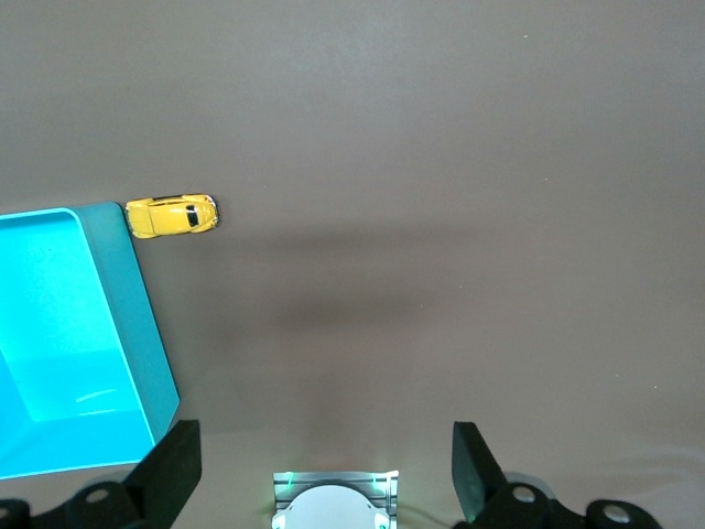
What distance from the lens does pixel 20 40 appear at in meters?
0.47

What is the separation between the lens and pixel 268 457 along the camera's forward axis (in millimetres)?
659

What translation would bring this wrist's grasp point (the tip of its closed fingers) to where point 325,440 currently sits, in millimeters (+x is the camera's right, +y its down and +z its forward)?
(-36, 199, 486)

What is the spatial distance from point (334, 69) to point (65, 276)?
0.44 meters

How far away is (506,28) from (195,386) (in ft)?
2.01

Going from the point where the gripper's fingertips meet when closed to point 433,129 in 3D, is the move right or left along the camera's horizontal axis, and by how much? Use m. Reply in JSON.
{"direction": "right", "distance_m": 0.103}

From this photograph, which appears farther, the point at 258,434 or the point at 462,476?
the point at 258,434

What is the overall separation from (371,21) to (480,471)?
48.7 centimetres

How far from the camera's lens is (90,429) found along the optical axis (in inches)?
23.59

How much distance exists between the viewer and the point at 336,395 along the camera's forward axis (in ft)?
2.05

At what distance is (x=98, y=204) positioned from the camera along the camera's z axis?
0.53 meters

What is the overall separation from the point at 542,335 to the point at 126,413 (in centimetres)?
61.2

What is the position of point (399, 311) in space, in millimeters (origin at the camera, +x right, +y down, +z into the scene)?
(59, 57, 584)

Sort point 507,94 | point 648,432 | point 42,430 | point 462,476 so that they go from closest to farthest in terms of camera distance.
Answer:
point 462,476 → point 507,94 → point 42,430 → point 648,432

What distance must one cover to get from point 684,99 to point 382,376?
20.21 inches

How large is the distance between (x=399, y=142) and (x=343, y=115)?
74 mm

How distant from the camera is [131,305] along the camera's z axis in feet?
1.70

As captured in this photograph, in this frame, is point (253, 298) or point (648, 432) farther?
point (648, 432)

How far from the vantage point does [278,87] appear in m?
0.49

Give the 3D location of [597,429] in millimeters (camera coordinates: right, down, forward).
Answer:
(373, 247, 653)

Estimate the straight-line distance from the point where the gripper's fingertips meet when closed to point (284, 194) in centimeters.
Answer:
40.7

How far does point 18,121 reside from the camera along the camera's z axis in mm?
499

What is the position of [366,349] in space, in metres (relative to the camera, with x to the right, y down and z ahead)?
(0.015, 0.113, 0.602)

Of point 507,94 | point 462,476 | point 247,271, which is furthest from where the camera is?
point 247,271

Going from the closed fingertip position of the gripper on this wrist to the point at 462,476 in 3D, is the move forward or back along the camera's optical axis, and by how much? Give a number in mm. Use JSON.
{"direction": "back", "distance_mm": 29}

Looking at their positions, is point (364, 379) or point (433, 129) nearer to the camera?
point (433, 129)

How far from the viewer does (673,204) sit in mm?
544
